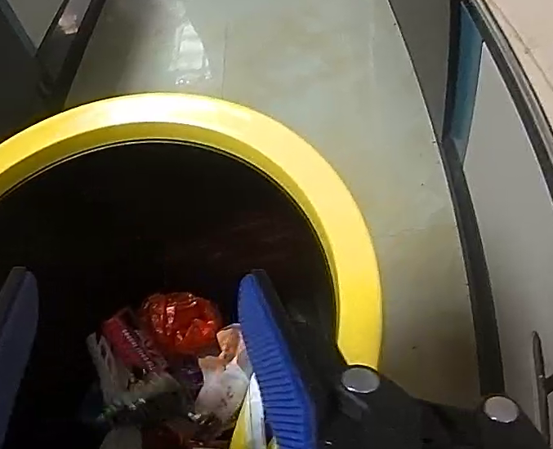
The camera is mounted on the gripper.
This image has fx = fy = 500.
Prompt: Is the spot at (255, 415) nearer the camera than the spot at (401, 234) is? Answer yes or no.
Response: Yes.

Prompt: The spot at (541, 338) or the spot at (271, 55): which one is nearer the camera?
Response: The spot at (541, 338).

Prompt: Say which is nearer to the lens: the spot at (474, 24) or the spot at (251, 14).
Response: The spot at (474, 24).

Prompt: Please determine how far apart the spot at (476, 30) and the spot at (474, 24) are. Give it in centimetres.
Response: 0.6 cm.

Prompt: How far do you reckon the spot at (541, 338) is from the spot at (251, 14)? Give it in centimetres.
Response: 104.8 cm.

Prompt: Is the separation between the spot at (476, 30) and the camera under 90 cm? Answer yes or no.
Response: Yes.

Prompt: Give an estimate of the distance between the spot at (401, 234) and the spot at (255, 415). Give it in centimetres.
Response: 49.7 cm.

